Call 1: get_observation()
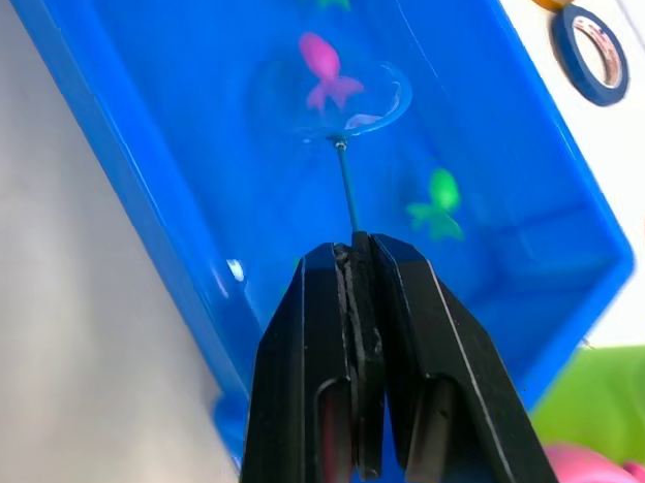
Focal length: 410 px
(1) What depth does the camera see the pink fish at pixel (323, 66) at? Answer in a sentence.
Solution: Along the camera's viewing axis, the pink fish at pixel (323, 66) is 20.0cm out.
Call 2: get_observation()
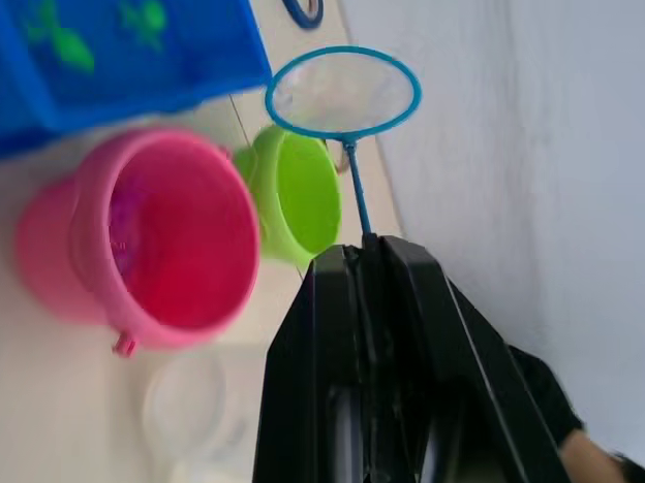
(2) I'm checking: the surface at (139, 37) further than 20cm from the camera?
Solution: yes
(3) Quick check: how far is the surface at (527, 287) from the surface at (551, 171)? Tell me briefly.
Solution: Straight-line distance, the surface at (527, 287) to the surface at (551, 171): 26.8cm.
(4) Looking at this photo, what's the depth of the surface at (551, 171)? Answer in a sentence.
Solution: The surface at (551, 171) sits 70.6cm from the camera.
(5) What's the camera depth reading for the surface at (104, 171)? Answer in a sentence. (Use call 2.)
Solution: The surface at (104, 171) sits 18.9cm from the camera.
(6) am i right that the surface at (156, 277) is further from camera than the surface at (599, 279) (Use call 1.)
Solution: no
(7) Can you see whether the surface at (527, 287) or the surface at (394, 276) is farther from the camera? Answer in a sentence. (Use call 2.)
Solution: Between the surface at (527, 287) and the surface at (394, 276), the object deeper in the scene is the surface at (527, 287).
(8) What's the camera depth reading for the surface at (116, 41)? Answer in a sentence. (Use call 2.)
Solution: The scene depth at the surface at (116, 41) is 27.7cm.
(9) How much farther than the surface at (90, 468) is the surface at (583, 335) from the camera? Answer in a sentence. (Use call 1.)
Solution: The range offset of the surface at (583, 335) beyond the surface at (90, 468) is 3.6cm.
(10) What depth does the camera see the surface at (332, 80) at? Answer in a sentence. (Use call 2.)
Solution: The surface at (332, 80) is at a depth of 19.9cm.
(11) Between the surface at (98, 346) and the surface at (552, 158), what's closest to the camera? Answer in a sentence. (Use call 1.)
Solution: In the depth comparison of the surface at (98, 346) and the surface at (552, 158), the closer one is the surface at (98, 346).
